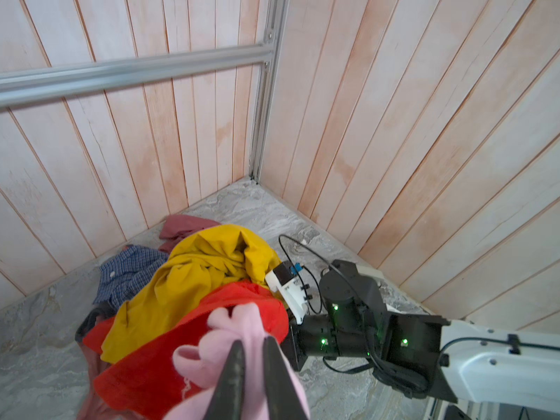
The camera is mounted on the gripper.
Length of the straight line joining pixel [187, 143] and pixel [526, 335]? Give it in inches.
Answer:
26.0 in
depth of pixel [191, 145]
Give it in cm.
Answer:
61.5 cm
